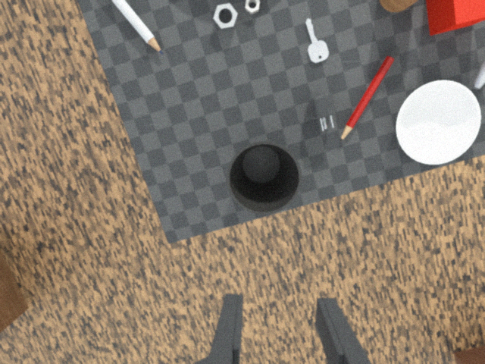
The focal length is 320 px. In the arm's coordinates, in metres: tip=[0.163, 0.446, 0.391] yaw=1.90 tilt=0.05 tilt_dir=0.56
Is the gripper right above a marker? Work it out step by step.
Marker: pixel (137, 23)
Where the gripper would land: (260, 179)
Gap right in the image ≈ -0.156 m
Gap up in the image ≈ 0.191 m
Image right, in the arm's axes = (cos(yaw), sin(yaw)) = (cos(1.90), sin(1.90)) = (-0.323, 0.946)
Image up, in the arm's axes = (-sin(yaw), cos(yaw)) = (-0.946, -0.323)
Move = gap right × image right + gap up × image up = -0.156 × (-0.323, 0.946) + 0.191 × (-0.946, -0.323) = (-0.130, -0.209) m
Target = tip + move = (0.163, 0.446) + (-0.130, -0.209) = (0.033, 0.237) m
Distance to move = √((-0.130)² + (-0.209)²) = 0.246 m
Lined up (within 0.02 m)? 0.246 ≥ 0.02, so no
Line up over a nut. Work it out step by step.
Nut: pixel (252, 10)
Where the gripper would land: (260, 179)
Gap right in the image ≈ -0.016 m
Gap up in the image ≈ 0.209 m
Image right, in the arm's axes = (cos(yaw), sin(yaw)) = (cos(1.90), sin(1.90)) = (-0.323, 0.946)
Image up, in the arm's axes = (-sin(yaw), cos(yaw)) = (-0.946, -0.323)
Move = gap right × image right + gap up × image up = -0.016 × (-0.323, 0.946) + 0.209 × (-0.946, -0.323) = (-0.193, -0.083) m
Target = tip + move = (0.163, 0.446) + (-0.193, -0.083) = (-0.030, 0.363) m
Distance to move = √((-0.193)² + (-0.083)²) = 0.210 m
Lined up already (within 0.02 m)? 0.210 ≥ 0.02, so no
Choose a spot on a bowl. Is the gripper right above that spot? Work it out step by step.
Bowl: pixel (438, 122)
Where the gripper would land: (260, 179)
Gap right in the image ≈ 0.226 m
Gap up in the image ≈ 0.081 m
Image right, in the arm's axes = (cos(yaw), sin(yaw)) = (cos(1.90), sin(1.90)) = (-0.323, 0.946)
Image up, in the arm's axes = (-sin(yaw), cos(yaw)) = (-0.946, -0.323)
Move = gap right × image right + gap up × image up = 0.226 × (-0.323, 0.946) + 0.081 × (-0.946, -0.323) = (-0.150, 0.188) m
Target = tip + move = (0.163, 0.446) + (-0.150, 0.188) = (0.013, 0.634) m
Distance to move = √((-0.150)² + 0.188²) = 0.241 m
Lined up (within 0.02 m)? 0.241 ≥ 0.02, so no
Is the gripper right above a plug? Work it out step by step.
Plug: pixel (322, 108)
Where the gripper would land: (260, 179)
Gap right in the image ≈ 0.070 m
Gap up in the image ≈ 0.094 m
Image right, in the arm's axes = (cos(yaw), sin(yaw)) = (cos(1.90), sin(1.90)) = (-0.323, 0.946)
Image up, in the arm's axes = (-sin(yaw), cos(yaw)) = (-0.946, -0.323)
Move = gap right × image right + gap up × image up = 0.070 × (-0.323, 0.946) + 0.094 × (-0.946, -0.323) = (-0.112, 0.036) m
Target = tip + move = (0.163, 0.446) + (-0.112, 0.036) = (0.051, 0.482) m
Distance to move = √((-0.112)² + 0.036²) = 0.118 m
Lined up (within 0.02 m)? 0.118 ≥ 0.02, so no
